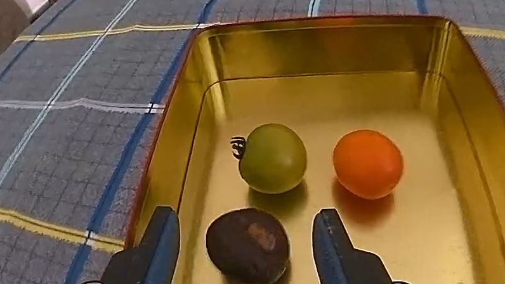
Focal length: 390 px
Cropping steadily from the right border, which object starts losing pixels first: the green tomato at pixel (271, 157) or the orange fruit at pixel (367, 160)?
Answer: the orange fruit
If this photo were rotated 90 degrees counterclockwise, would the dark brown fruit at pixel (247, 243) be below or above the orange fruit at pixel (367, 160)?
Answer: below
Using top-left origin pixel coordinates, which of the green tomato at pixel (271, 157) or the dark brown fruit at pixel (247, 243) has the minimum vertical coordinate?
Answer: the green tomato
